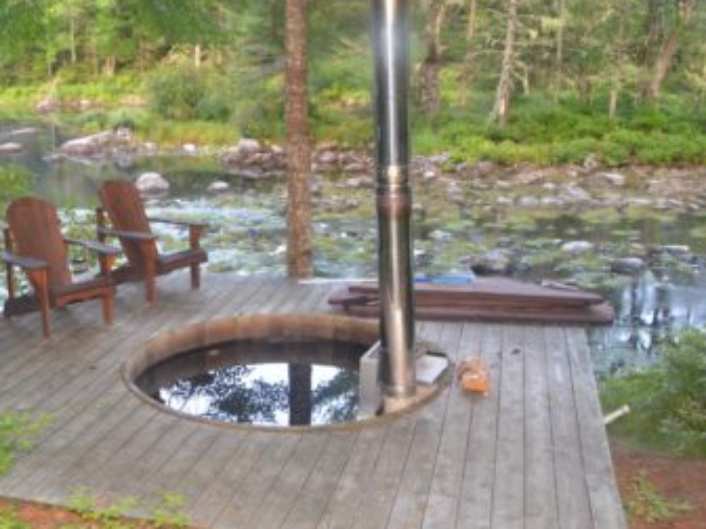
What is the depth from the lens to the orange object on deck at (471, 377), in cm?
457.0
